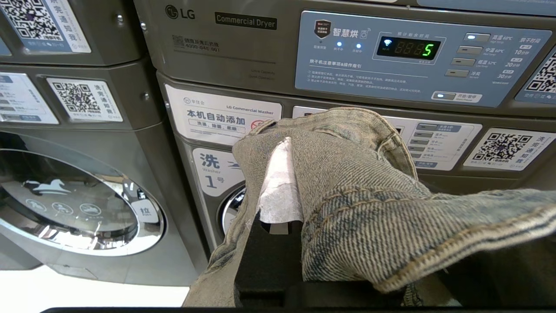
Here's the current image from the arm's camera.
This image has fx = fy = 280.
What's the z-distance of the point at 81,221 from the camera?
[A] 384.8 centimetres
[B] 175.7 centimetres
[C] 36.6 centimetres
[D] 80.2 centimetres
[D]

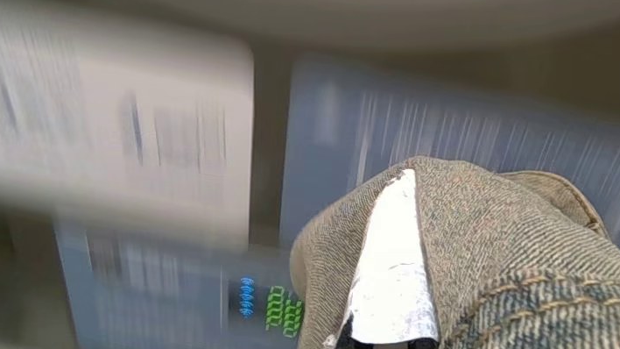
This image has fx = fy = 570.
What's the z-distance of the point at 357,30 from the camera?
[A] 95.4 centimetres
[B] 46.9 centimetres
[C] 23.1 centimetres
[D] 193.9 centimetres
[C]

